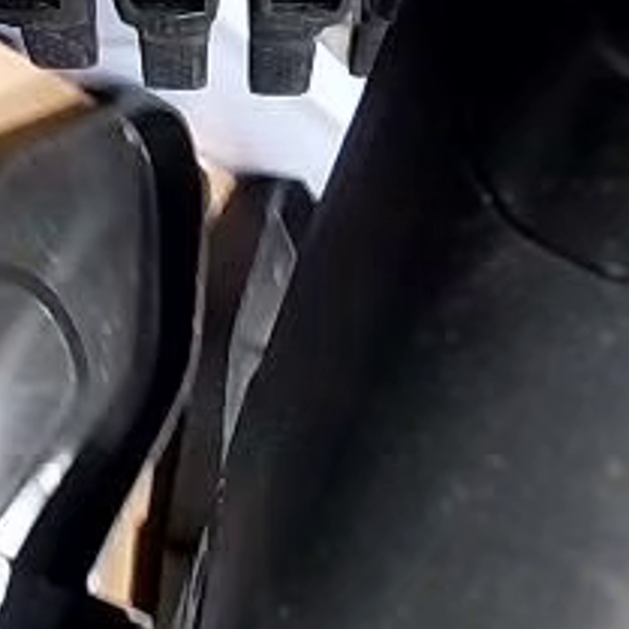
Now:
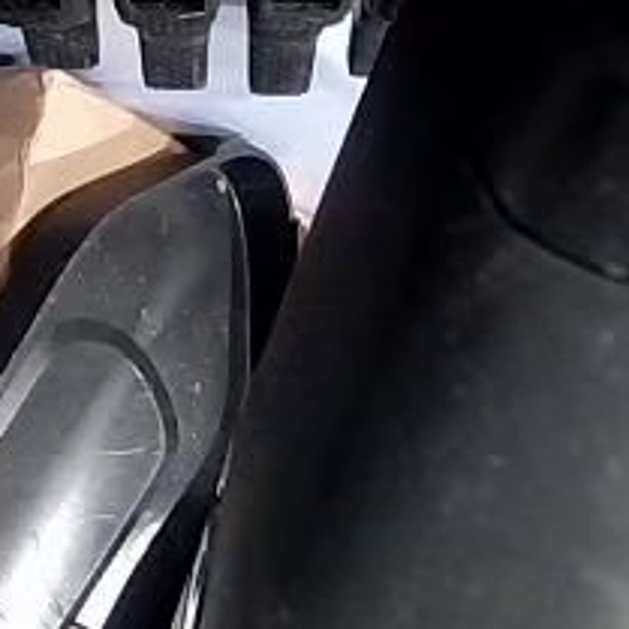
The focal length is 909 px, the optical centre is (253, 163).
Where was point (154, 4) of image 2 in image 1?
on the gripper
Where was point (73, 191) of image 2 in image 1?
out of view
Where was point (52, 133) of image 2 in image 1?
out of view
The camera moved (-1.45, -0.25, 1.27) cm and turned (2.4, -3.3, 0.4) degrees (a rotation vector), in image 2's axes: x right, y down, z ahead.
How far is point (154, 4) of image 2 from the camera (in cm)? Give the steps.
Same point in image 1: it moves with the camera, so can't triangulate
Estimated depth ≈ 13.1 cm
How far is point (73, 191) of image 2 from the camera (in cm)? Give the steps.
Same point in image 1: out of view, so can't triangulate
Estimated depth ≈ 29.6 cm
